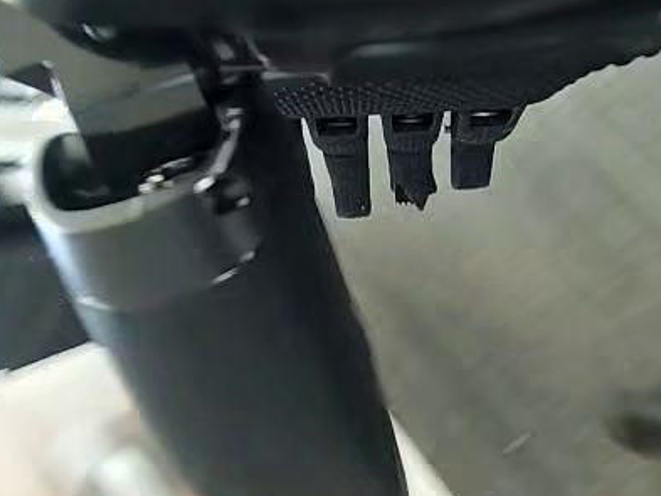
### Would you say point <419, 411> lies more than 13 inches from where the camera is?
Yes

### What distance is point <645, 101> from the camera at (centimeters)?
Approx. 53.7 centimeters

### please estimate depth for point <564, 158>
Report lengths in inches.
Approx. 22.9 inches

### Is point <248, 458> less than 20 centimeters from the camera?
Yes

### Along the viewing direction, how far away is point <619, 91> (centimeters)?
Approx. 54.6 centimeters

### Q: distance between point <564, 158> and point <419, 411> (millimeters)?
Approx. 395 millimeters

